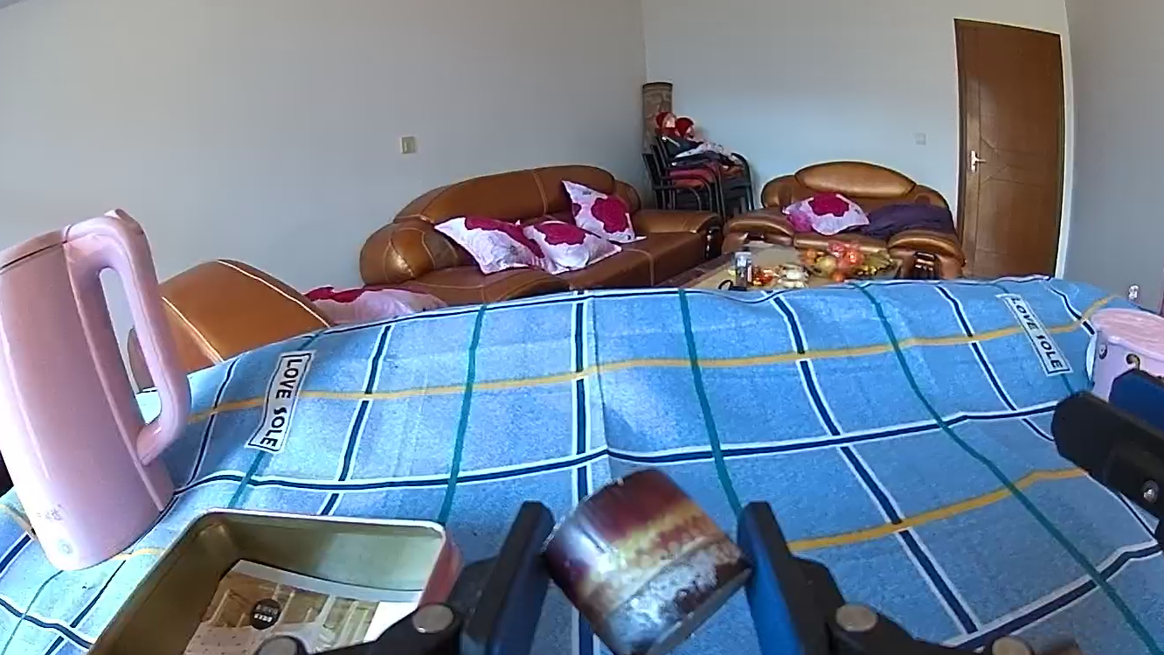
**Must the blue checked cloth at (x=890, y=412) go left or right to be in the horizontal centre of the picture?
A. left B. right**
A

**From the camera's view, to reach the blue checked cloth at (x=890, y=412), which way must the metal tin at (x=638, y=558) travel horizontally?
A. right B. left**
A

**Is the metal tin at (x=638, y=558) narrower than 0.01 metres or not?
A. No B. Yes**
A

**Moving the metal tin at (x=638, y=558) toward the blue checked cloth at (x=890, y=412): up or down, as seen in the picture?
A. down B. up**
B

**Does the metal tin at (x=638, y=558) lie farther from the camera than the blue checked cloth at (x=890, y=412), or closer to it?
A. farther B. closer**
B

